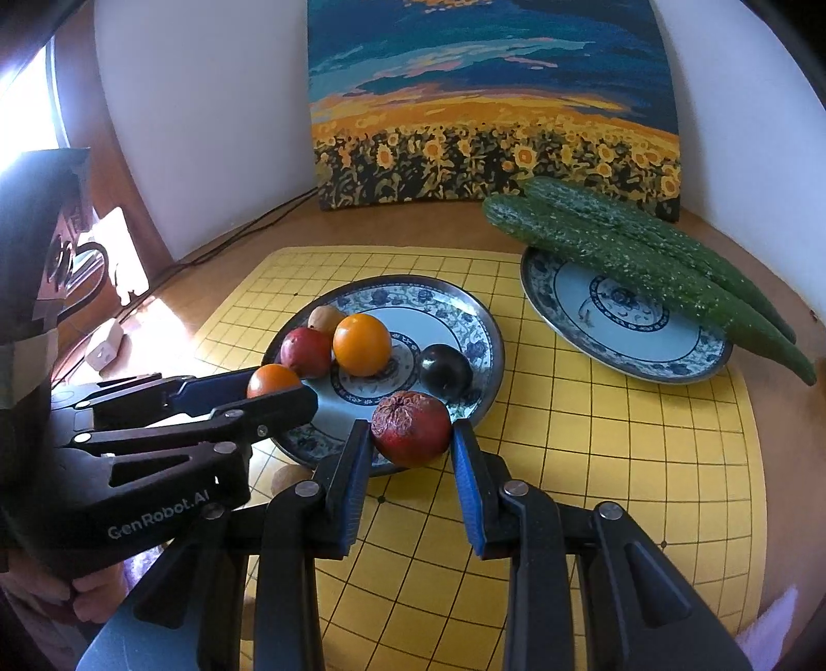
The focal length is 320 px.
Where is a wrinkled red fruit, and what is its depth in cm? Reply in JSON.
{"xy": [411, 427], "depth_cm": 10.7}
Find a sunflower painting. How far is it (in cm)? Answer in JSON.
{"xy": [434, 98], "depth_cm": 29.6}
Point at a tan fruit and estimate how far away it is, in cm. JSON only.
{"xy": [325, 318], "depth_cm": 19.1}
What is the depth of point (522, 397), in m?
0.16
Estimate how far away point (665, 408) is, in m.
0.14
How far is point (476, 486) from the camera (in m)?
0.08
